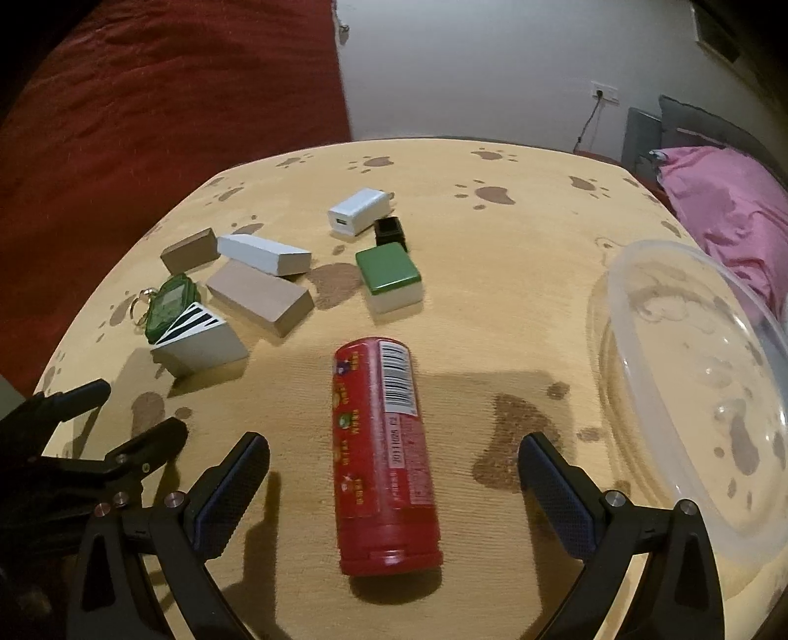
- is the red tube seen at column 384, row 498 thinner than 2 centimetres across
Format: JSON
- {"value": false}
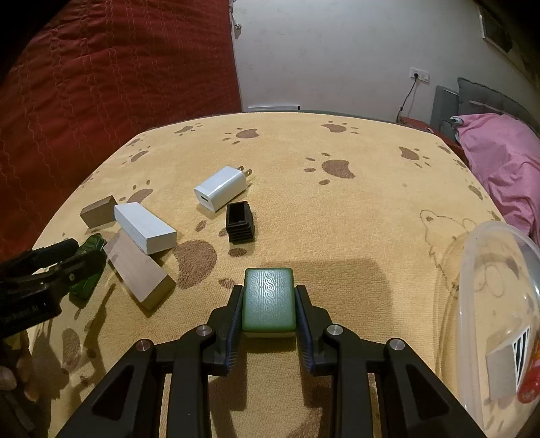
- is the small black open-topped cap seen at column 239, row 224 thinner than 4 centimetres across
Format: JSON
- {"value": true}
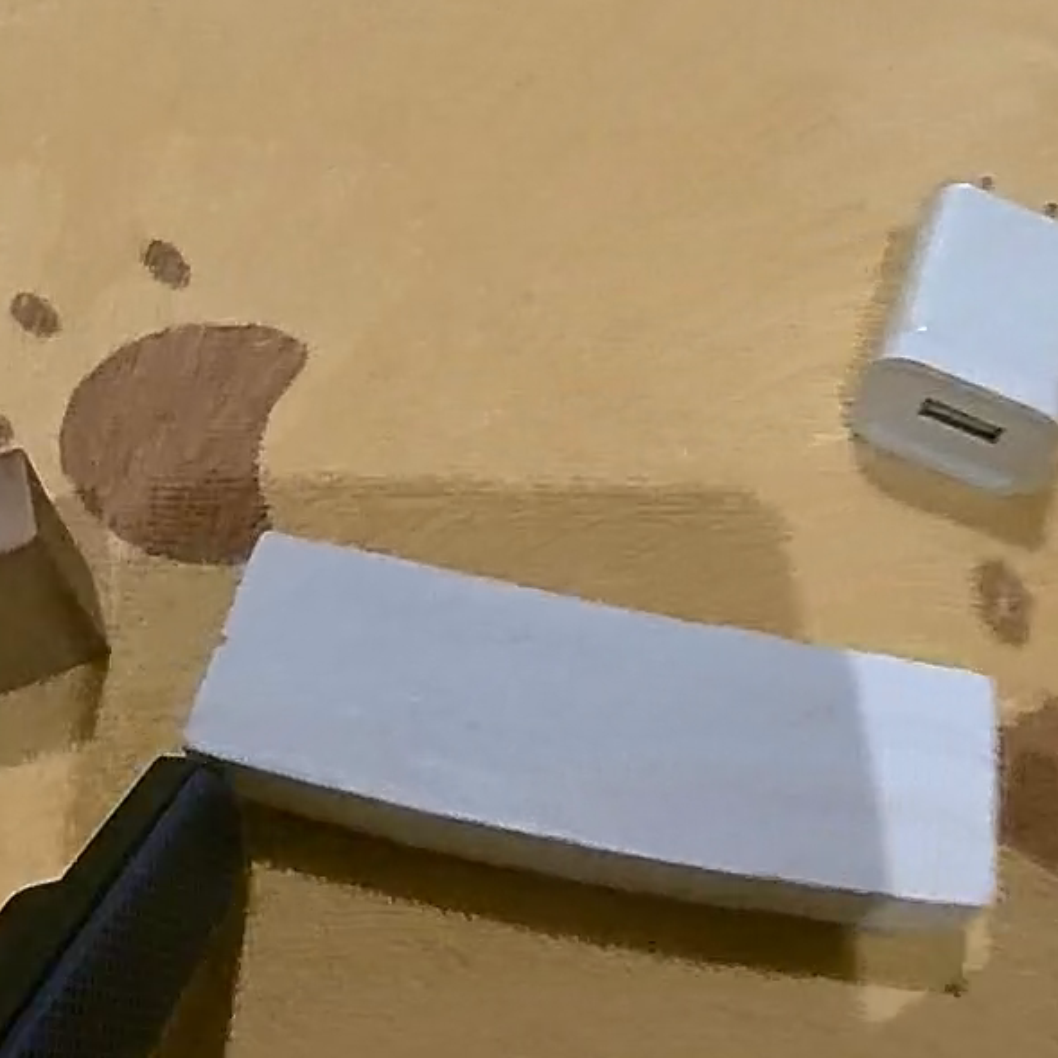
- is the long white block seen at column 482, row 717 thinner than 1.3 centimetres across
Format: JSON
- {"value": false}
